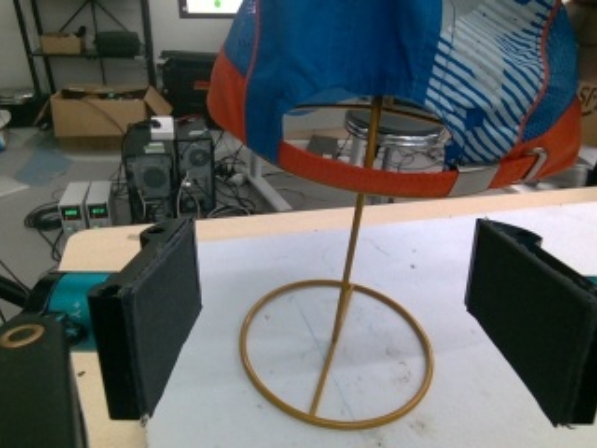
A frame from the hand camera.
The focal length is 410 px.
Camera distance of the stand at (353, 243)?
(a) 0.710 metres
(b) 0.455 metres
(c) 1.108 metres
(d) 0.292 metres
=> d
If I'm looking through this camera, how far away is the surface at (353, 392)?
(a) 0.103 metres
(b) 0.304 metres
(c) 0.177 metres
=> b
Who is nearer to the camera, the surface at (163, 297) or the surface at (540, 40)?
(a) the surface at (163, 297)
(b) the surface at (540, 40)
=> a
